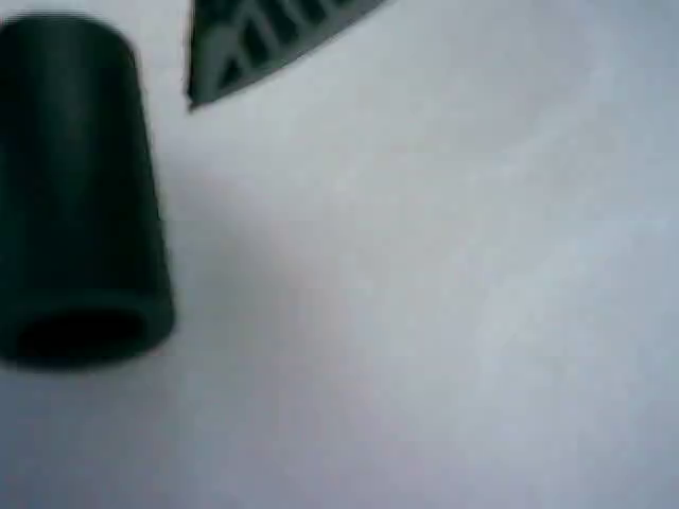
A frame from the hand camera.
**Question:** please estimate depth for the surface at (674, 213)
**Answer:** approx. 15.0 cm

